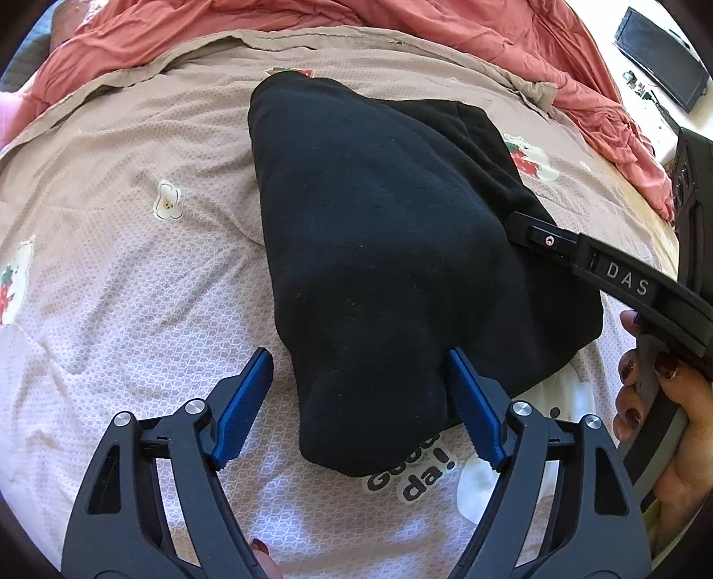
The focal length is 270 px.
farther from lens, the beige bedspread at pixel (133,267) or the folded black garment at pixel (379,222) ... beige bedspread
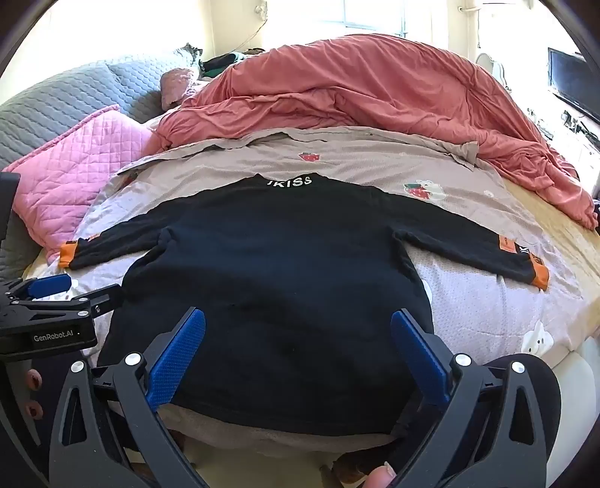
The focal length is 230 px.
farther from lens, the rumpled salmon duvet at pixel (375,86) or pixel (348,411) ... rumpled salmon duvet at pixel (375,86)
